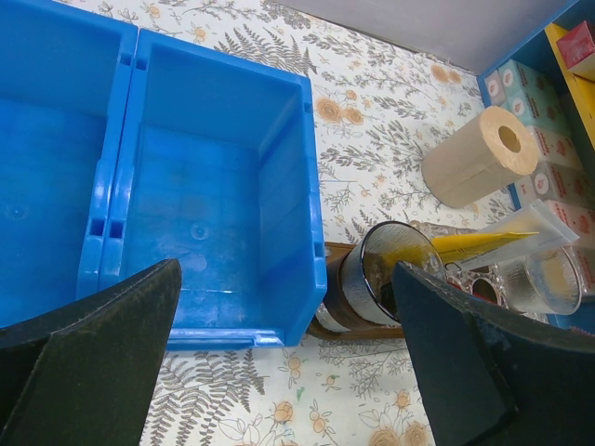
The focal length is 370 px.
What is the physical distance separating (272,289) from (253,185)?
0.413 feet

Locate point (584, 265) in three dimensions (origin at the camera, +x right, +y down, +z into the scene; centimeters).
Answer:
(41.2, 5.5, 50.5)

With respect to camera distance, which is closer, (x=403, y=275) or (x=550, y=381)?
(x=550, y=381)

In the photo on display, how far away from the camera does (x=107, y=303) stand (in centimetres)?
9.6

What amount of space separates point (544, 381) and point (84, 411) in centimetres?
9.4

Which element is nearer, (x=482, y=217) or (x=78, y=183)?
(x=78, y=183)

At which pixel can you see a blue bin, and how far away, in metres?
[214, 186], 0.384 metres

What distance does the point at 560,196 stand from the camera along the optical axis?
21.40 inches

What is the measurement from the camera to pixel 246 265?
36.7 centimetres

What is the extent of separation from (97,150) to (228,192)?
0.131 m

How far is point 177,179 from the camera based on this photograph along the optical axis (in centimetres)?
36.9

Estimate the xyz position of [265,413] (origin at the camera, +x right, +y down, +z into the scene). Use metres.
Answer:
(-0.022, 0.168, 0.327)

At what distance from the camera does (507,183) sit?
46.8cm

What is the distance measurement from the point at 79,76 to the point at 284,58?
0.926 ft

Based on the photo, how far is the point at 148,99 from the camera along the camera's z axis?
0.340 metres

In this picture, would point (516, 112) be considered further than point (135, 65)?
Yes

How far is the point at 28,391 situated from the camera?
6.4cm

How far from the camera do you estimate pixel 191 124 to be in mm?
377
